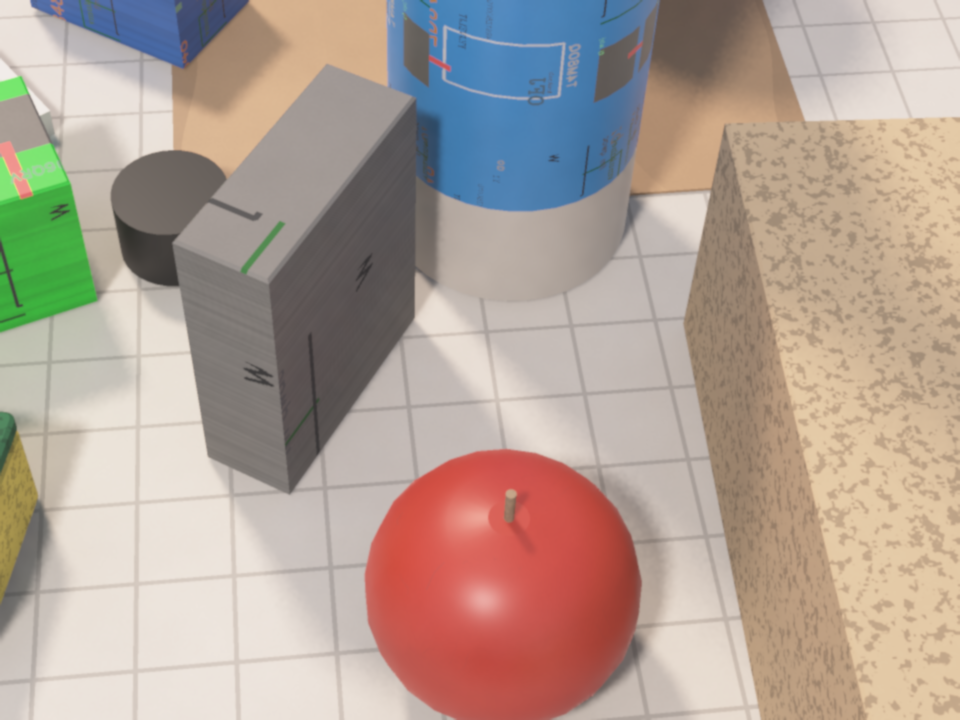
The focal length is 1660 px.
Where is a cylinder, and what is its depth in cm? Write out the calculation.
Location: (160, 208)
Edge pixels: (130, 269), (183, 150)
Span in pixels = sqrt((183 - 130)**2 + (269 - 150)**2) = 130 px
True span ~ 4.0 cm
Distance = focal length * true span / span in pixels = 1660 * 4.0 / 130 = 51.1 cm
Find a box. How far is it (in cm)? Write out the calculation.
Location: (302, 275)
Edge pixels: (200, 413), (415, 107)
Span in pixels = sqrt((415 - 200)**2 + (413 - 107)**2) = 374 px
True span ~ 10.1 cm
Distance = focal length * true span / span in pixels = 1660 * 10.1 / 374 = 44.8 cm
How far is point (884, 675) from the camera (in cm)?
34.1
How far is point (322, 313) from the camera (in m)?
0.432
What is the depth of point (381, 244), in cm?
45.3
